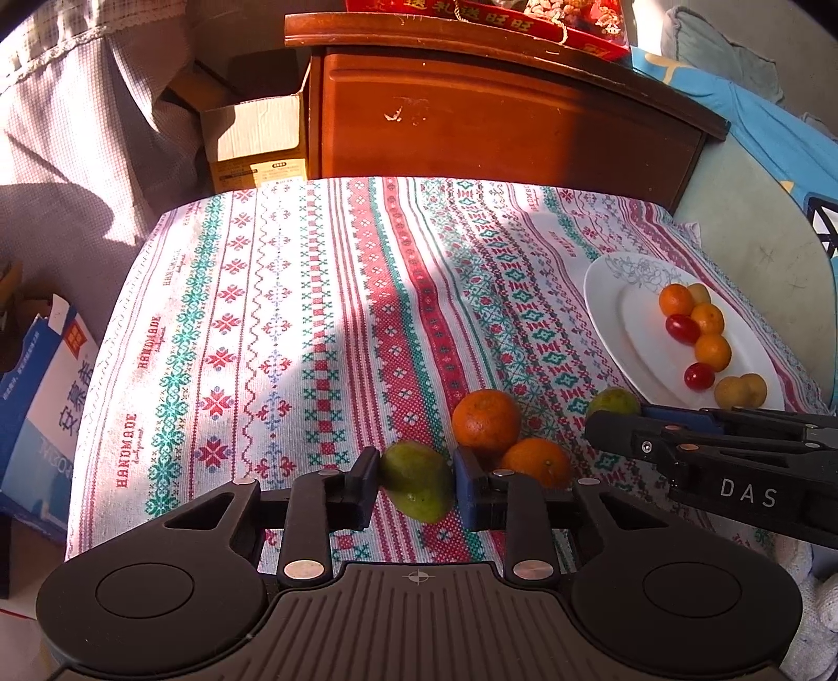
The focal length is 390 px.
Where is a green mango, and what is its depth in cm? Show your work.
Location: (417, 479)
Opposite edges: (389, 498), (447, 463)
Size in the image = sqrt((447 - 389)**2 + (498 - 463)**2) = 68 px
Actual size ~ 2.5 cm
Distance = focal length * actual size / size in the image = 390 * 2.5 / 68 = 14.3 cm
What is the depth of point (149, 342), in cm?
19.3
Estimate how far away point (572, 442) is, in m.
0.191
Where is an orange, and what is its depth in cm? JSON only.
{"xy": [537, 457], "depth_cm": 15.5}
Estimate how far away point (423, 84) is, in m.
0.273
